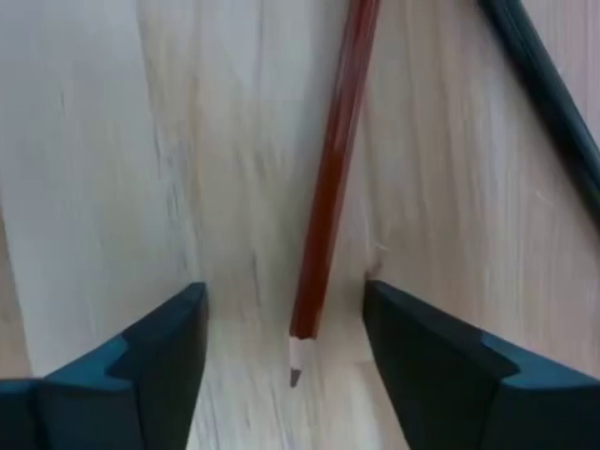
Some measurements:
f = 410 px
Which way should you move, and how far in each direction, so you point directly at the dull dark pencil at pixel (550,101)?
right by 6.8 cm, then up by 5.1 cm

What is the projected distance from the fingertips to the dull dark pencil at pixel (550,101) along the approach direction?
1.2 cm

